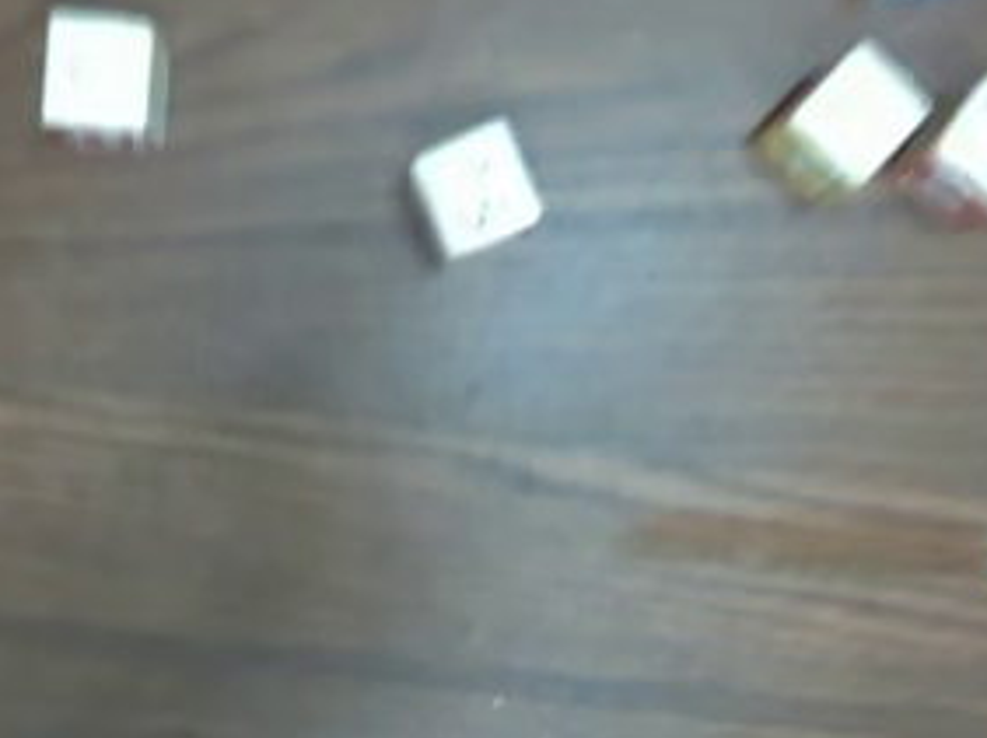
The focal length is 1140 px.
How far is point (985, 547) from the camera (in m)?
0.37
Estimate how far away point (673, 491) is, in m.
0.37
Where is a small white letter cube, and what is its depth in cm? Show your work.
Pixel: (467, 173)
Edge pixels: (453, 136), (495, 243)
Span in pixels = sqrt((495 - 453)^2 + (243 - 136)^2) = 115 px
Physical span: about 3.3 cm
Depth = focal length * physical span / span in pixels = 1140 * 3.3 / 115 = 32.7 cm
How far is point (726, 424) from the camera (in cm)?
36.6
